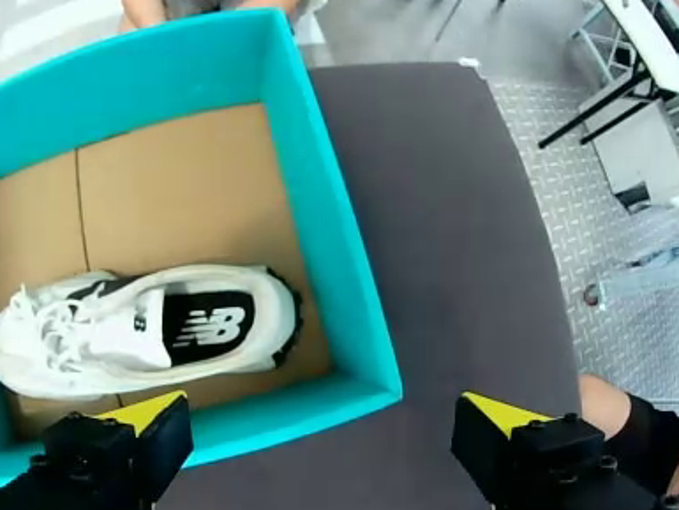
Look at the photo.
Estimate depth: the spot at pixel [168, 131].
34 cm
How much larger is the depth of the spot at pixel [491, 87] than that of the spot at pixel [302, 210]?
122 cm
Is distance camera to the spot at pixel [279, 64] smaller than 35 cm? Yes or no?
Yes
